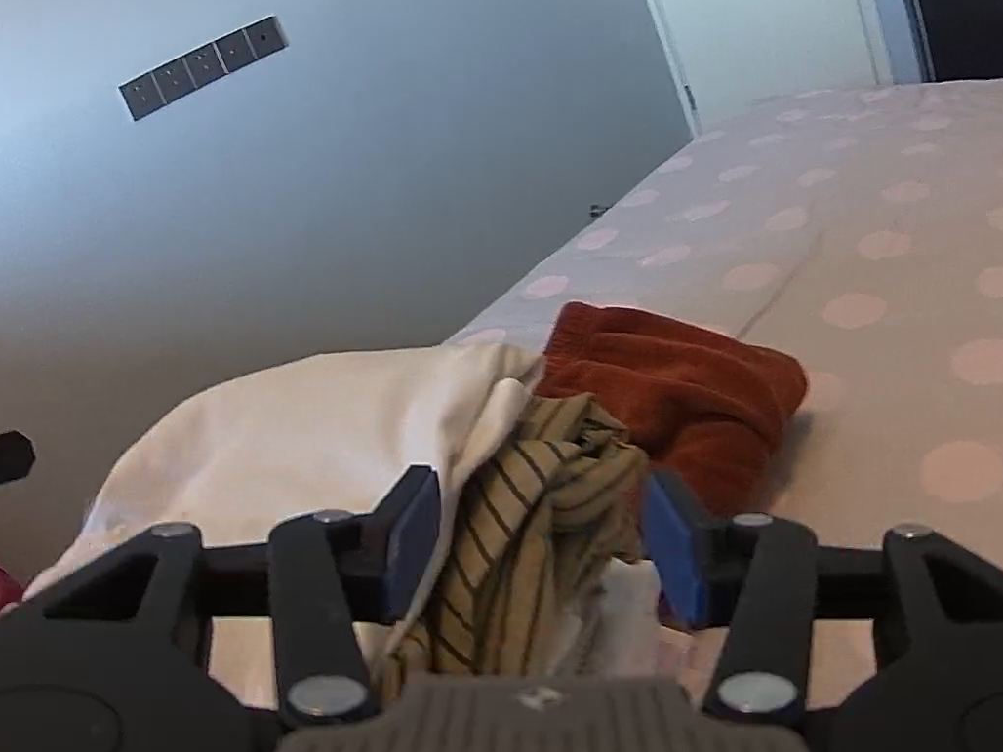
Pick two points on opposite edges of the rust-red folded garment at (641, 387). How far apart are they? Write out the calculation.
Real size: about 21.9 cm
Endpoints: (546, 347), (781, 447)
Size in pixels = sqrt((781 - 546)^2 + (447 - 347)^2) = 255 px
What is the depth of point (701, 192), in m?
1.24
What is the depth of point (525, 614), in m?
0.24
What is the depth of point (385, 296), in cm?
195.7
